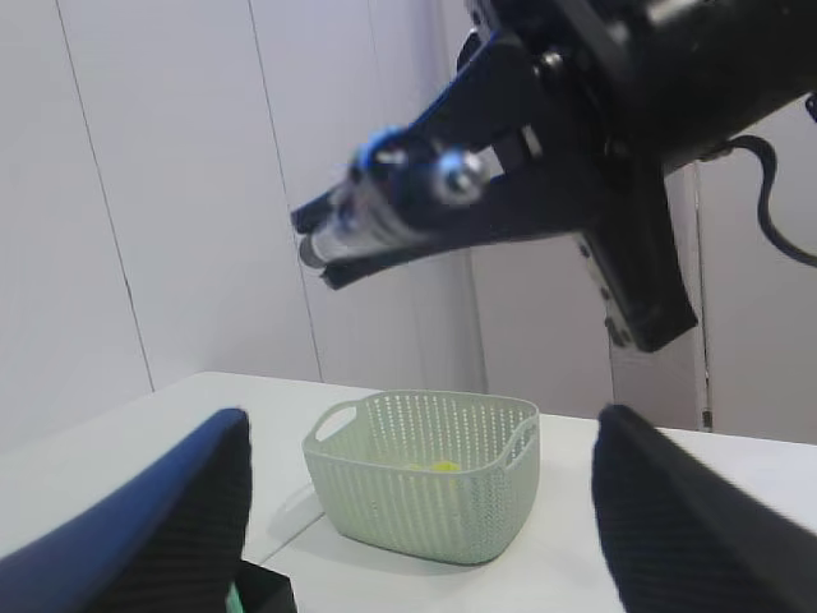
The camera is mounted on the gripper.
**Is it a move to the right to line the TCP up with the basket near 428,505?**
Yes

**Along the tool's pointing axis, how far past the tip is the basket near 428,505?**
Approximately 314 mm.

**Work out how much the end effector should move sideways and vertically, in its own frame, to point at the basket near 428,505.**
Right by 11 mm / down by 274 mm.

